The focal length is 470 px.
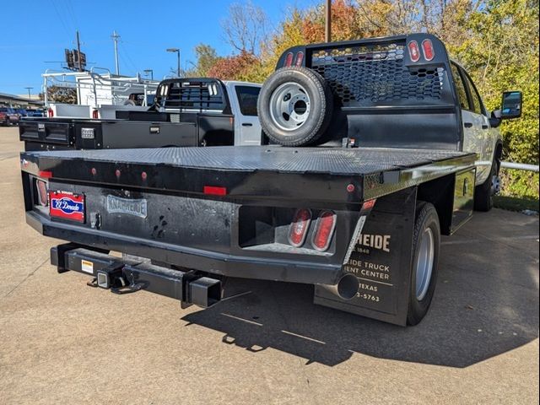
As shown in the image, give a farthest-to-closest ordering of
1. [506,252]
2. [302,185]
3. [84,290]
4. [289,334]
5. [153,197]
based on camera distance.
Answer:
[506,252] > [84,290] > [289,334] > [153,197] > [302,185]

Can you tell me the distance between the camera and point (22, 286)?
14.3ft

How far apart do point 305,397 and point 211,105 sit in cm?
677

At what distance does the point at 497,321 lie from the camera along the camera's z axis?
371cm

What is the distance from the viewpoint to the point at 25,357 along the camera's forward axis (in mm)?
3078

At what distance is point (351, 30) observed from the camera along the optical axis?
19562mm

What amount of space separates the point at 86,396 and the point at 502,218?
688 cm

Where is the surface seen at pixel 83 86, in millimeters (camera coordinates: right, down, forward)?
(-8788, -5455, 21906)

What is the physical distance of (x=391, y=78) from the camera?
4777mm

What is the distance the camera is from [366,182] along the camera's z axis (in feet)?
7.46

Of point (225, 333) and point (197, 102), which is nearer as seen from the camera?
point (225, 333)

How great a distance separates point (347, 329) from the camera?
3.55 metres

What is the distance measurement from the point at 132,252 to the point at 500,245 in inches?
191

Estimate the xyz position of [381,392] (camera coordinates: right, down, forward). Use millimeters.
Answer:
(656, 1116, 2732)

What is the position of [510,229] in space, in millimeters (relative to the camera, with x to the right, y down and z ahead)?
(3518, 390, 6828)

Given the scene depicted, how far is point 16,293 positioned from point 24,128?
11.7 ft

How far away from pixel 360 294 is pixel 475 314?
122 centimetres

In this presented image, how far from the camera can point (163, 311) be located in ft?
12.5

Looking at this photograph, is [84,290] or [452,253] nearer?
[84,290]

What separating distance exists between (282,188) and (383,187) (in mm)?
532

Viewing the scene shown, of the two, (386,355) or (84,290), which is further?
(84,290)

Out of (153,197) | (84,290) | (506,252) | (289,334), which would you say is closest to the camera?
(153,197)

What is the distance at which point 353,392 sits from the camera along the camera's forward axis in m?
2.73
